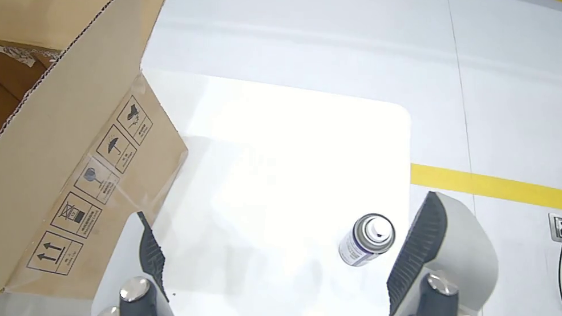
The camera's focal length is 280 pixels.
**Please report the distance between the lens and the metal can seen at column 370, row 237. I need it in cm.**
27.9 centimeters

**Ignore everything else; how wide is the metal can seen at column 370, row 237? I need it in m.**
0.040 meters

